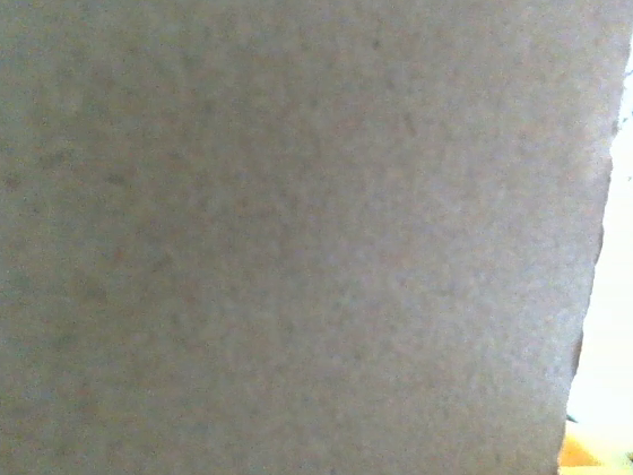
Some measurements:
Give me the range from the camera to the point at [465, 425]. 54 mm
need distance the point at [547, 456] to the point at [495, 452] 10 mm
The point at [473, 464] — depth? 54 mm
